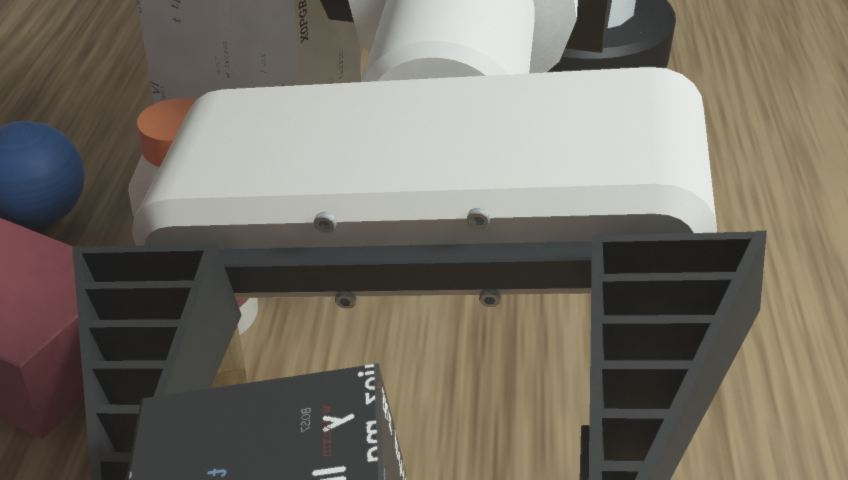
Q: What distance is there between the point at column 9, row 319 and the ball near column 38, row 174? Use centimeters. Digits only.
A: 9.9
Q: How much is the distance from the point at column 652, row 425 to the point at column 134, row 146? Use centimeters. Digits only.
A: 43.8
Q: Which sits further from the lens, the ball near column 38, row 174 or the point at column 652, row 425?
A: ball near column 38, row 174
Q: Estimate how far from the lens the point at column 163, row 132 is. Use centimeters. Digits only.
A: 40.3
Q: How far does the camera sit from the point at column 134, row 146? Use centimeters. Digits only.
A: 57.2
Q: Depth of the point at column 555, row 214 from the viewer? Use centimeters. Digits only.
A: 22.6
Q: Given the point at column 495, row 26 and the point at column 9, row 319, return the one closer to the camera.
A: point at column 495, row 26
